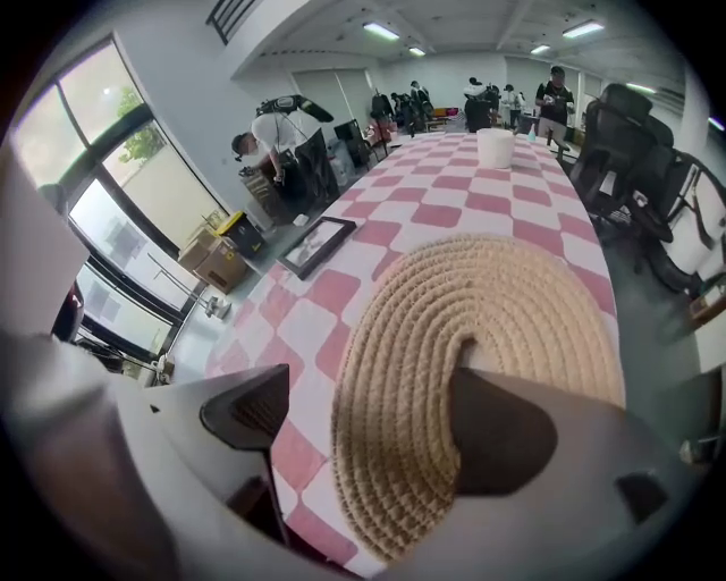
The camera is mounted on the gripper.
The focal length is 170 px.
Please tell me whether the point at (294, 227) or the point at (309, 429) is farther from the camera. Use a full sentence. Measured from the camera, the farther of the point at (294, 227) and the point at (309, 429) is the point at (294, 227).
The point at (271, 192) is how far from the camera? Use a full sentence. The point at (271, 192) lies at roughly 1.79 meters from the camera.
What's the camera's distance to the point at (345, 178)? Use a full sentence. From the lens, the point at (345, 178) is about 2.56 meters away.
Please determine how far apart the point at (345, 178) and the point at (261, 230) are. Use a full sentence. The estimated distance from the point at (261, 230) to the point at (345, 178) is 1.62 meters.
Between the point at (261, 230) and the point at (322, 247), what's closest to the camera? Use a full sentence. For the point at (261, 230) versus the point at (322, 247), closer to the camera is the point at (322, 247).
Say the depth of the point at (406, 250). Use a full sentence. The depth of the point at (406, 250) is 0.25 meters.
